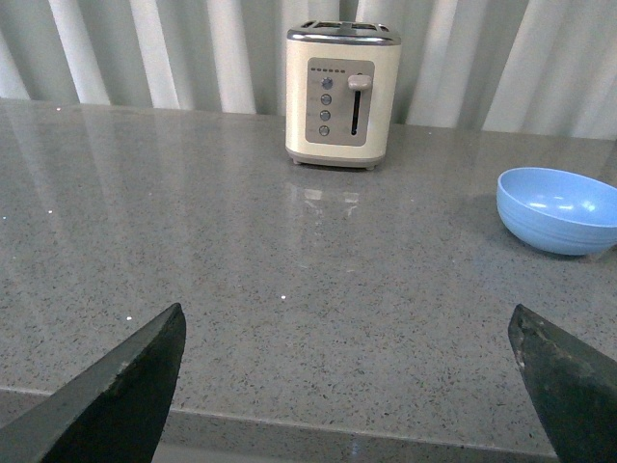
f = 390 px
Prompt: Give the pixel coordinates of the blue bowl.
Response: [559, 208]

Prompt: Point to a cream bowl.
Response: Not visible

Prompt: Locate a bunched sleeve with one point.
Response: Not in this picture

